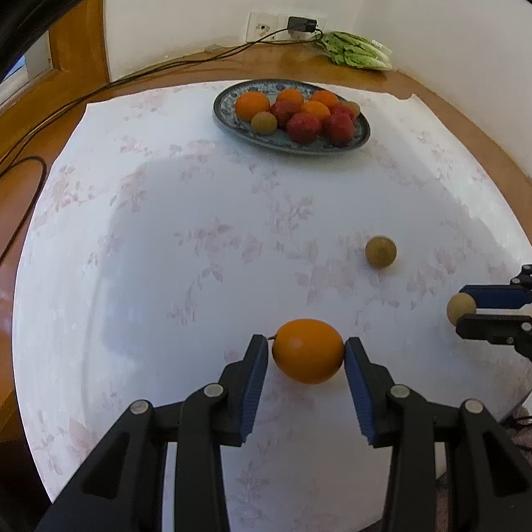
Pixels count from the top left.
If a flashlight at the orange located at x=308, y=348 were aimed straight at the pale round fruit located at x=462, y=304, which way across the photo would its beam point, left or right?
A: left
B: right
B: right
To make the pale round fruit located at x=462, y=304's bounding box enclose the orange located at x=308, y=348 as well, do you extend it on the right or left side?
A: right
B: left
B: left
